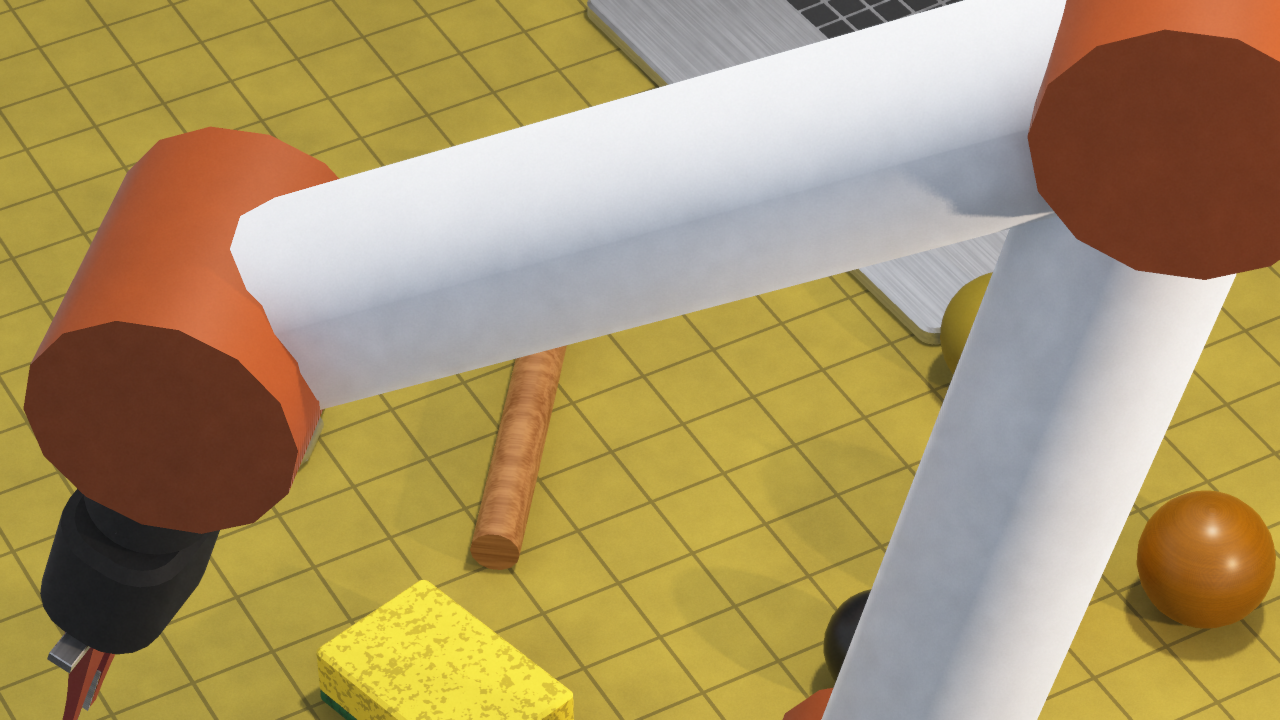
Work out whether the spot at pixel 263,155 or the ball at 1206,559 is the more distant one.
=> the ball at 1206,559
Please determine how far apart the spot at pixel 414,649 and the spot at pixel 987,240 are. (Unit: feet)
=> 1.4 feet
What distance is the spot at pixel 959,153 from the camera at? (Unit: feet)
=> 4.1 feet
